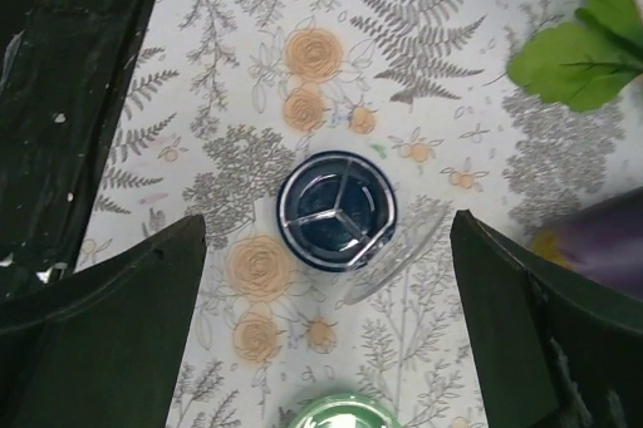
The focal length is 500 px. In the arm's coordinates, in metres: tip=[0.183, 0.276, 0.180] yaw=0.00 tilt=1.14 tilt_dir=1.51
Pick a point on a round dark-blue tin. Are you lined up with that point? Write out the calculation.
Round dark-blue tin: at (337, 202)
Spot straight below the gripper: (302, 260)
Error right in the picture ≈ 0.021 m
Error up in the picture ≈ 0.036 m
Picture right, in the arm's axes = (cos(yaw), sin(yaw)) = (cos(0.00), sin(0.00)) = (1.000, 0.000)
Picture up, in the arm's axes = (-sin(yaw), cos(yaw)) = (0.000, 1.000)
Move = error right × picture right + error up × picture up = 0.021 × (1.000, 0.000) + 0.036 × (0.000, 1.000) = (0.021, 0.036) m
Target = tip + move = (0.183, 0.276) + (0.021, 0.036) = (0.204, 0.312) m
Distance to move = √(0.021² + 0.036²) = 0.042 m
Lined up (within 0.02 m)? 0.042 ≥ 0.02, so no
